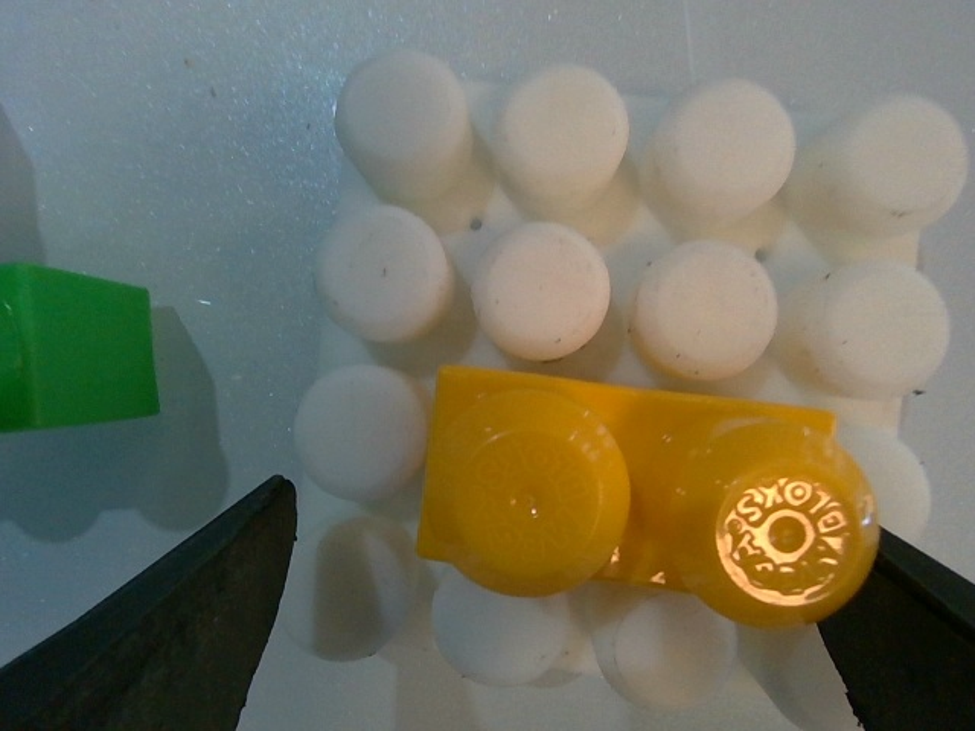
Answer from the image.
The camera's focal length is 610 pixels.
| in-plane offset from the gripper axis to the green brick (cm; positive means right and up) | [-9, 1] |
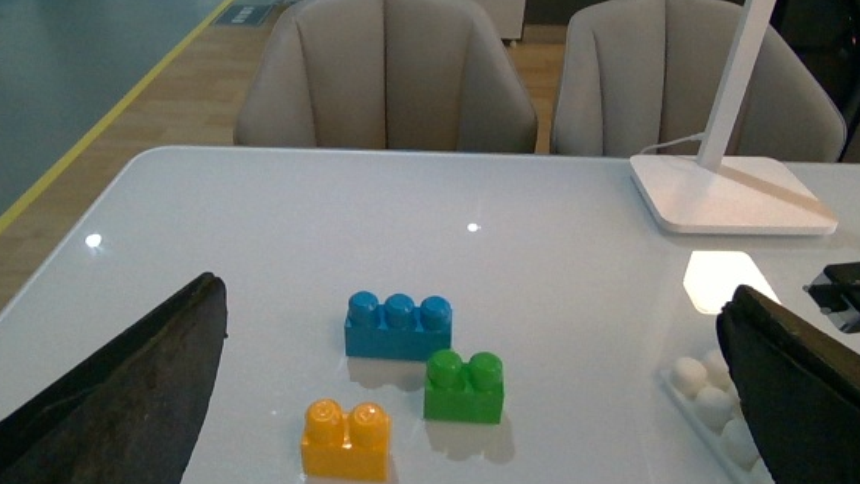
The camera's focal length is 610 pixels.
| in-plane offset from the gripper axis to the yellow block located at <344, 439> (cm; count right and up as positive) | [-6, -31] |
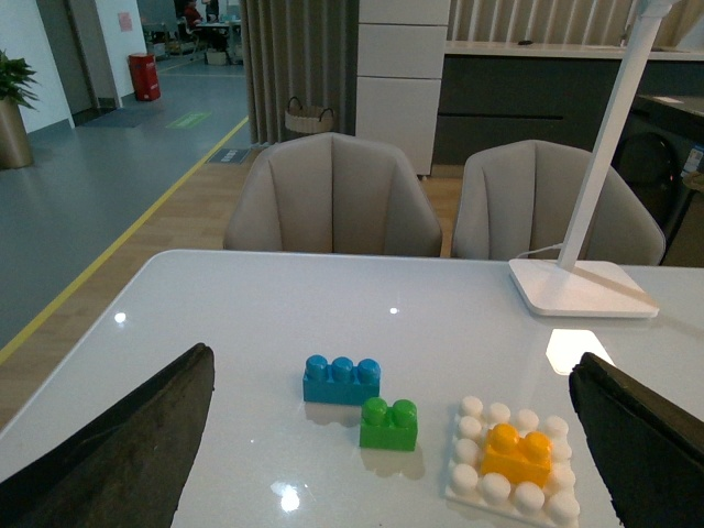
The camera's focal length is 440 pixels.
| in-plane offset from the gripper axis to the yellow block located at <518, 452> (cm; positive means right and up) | [16, -32] |
